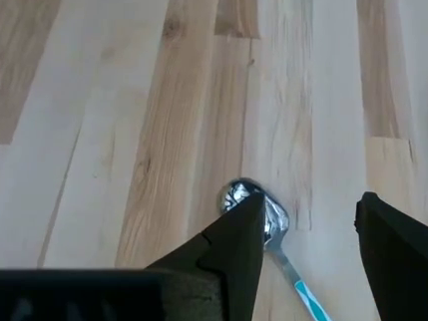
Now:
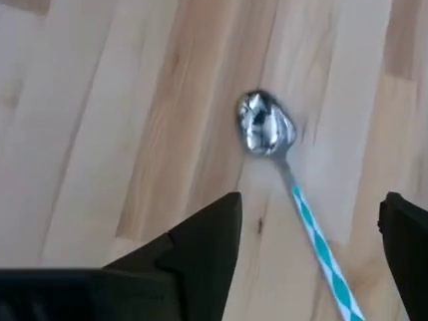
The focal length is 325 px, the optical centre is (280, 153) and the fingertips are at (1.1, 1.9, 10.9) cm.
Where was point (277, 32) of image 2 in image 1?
[251, 118]
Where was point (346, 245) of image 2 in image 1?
out of view
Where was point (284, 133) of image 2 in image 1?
[276, 221]
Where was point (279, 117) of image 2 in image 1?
[268, 204]
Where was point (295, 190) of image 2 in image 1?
[300, 286]
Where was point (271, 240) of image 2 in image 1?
out of view
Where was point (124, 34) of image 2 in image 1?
[91, 149]
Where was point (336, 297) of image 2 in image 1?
out of view
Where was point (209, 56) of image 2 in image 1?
[183, 154]
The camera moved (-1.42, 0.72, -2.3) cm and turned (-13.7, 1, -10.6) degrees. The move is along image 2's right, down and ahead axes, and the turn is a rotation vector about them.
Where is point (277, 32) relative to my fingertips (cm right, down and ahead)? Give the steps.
Match in image 1: (251, 118)
Lens distortion: small
With the camera's turn undone = (251, 118) rotated by (13.7, -1, 10.6) degrees = (258, 30)
Parallax in x = 258 - 277 = -19 px
Pixels from centre = 258 - 280 = -22 px
Depth = (focal length · move right - pixels from centre · move ahead) / parallax = (325 · (-1.42) - (-22) · (-2.3)) / (-19) = (-461.5 - 50.6) / (-19) = -512.1 / (-19) = 27.0 cm
Right of the camera = (x - centre x) · depth / focal length = (277 - 280) · 27.0 / 325 = -0.2 cm
Down from the camera = (y - centre y) · depth / focal length = (32 - 153) · 27.0 / 325 = -10.1 cm
From the fingertips = (right, down, depth) - fingertips = (-0.2, -10.1, 27.0) - (1.1, 1.9, 10.9) = (-1.3, -12.0, 16.1) cm
Between the fingers? no
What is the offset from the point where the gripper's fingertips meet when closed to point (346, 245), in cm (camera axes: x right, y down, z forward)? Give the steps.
Match in image 1: out of view, so can't triangulate
Depth by eye ≈ 26.0 cm
Right of the camera = (x - centre x) · depth / focal length = (346 - 280) · 26.0 / 325 = 5.3 cm
Down from the camera = (y - centre y) · depth / focal length = (245 - 153) · 26.0 / 325 = 7.4 cm
From the fingertips = (right, down, depth) - fingertips = (5.3, 7.4, 26.0) - (1.1, 1.9, 10.9) = (4.2, 5.5, 15.1) cm
Between the fingers? no
